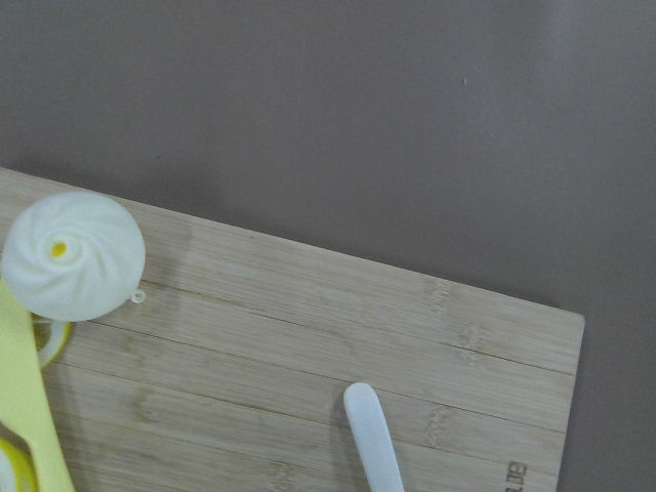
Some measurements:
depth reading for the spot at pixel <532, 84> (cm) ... 29.2
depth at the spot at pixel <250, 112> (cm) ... 26.9
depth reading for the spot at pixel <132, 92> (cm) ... 26.3
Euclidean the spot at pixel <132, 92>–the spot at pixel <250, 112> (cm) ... 6.5
